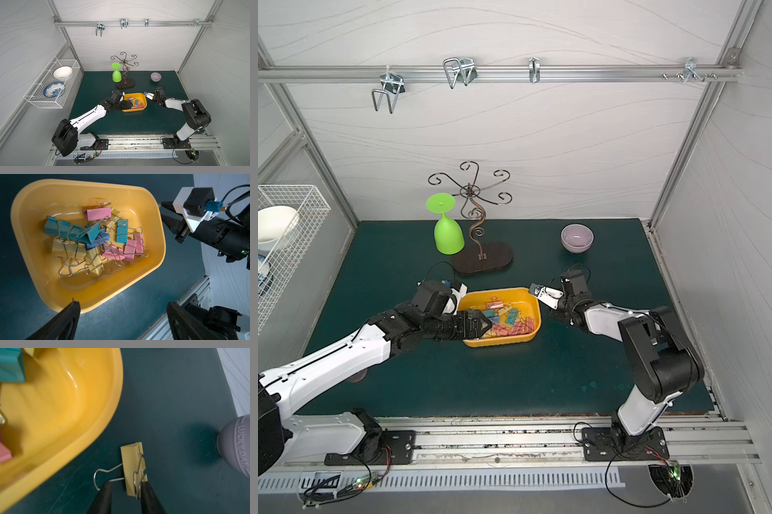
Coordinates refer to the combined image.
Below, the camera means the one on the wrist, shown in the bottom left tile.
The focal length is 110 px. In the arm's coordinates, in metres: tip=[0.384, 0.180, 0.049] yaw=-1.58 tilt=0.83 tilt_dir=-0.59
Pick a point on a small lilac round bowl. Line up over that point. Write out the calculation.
Small lilac round bowl: at (247, 448)
Spot straight below the gripper: (106, 478)
Error right in the image ≈ 0.222 m
Error up in the image ≈ 0.034 m
Image right, in the arm's axes = (cos(yaw), sin(yaw)) = (cos(-1.58), sin(-1.58)) = (-0.009, -1.000)
Image up, in the arm's axes = (-sin(yaw), cos(yaw)) = (1.000, -0.009)
Move = error right × image right + error up × image up = 0.222 × (-0.009, -1.000) + 0.034 × (1.000, -0.009) = (0.032, -0.222) m
New position = tip + move = (0.384, 0.180) + (0.032, -0.222) = (0.416, -0.042) m
Length of the move = √(0.032² + (-0.222)²) = 0.224 m
Already lined up (within 0.02 m)? 0.224 ≥ 0.02, so no
